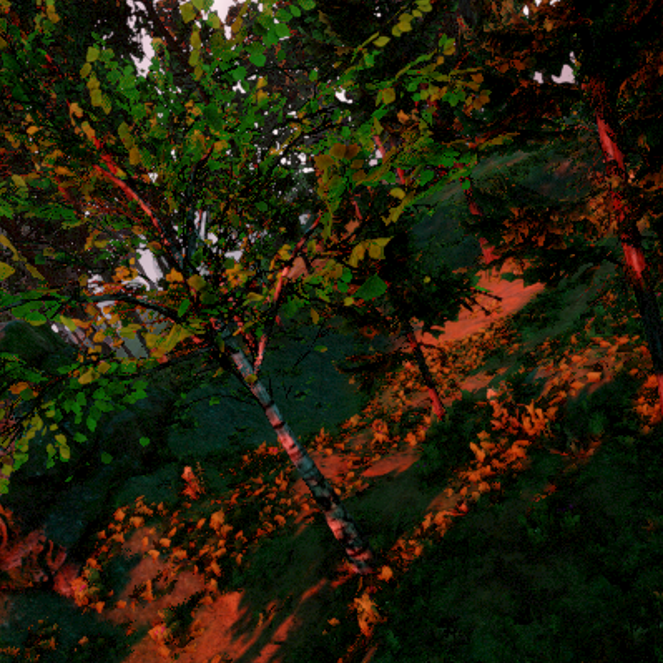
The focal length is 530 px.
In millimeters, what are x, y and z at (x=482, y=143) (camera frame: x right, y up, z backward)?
(1430, 1709, -5230)

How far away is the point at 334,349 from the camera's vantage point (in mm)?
21187

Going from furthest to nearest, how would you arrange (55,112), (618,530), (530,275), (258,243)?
(55,112) > (258,243) > (530,275) > (618,530)

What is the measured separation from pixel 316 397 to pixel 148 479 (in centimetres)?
693

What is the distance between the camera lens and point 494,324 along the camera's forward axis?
18153 mm

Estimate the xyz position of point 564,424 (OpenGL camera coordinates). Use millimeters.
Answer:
(3417, -1386, -7524)

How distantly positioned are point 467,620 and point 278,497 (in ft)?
20.6

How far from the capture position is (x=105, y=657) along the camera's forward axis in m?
7.97

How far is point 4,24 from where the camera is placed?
5.65 m

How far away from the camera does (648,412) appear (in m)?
6.53

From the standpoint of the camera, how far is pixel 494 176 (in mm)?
32498

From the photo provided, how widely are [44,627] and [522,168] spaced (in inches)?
1233

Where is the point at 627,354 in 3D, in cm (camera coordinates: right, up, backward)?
(438, -38, -769)

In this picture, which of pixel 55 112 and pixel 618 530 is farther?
pixel 55 112

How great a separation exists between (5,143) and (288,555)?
1743 inches

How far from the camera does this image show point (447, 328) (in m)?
20.1

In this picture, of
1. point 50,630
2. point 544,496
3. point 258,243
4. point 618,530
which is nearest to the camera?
point 618,530

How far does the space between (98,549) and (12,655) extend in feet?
7.41

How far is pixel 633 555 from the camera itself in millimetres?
4850

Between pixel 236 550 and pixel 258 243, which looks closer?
pixel 236 550

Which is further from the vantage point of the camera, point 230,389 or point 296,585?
point 230,389

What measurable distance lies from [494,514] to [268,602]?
151 inches

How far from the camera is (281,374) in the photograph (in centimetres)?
1883
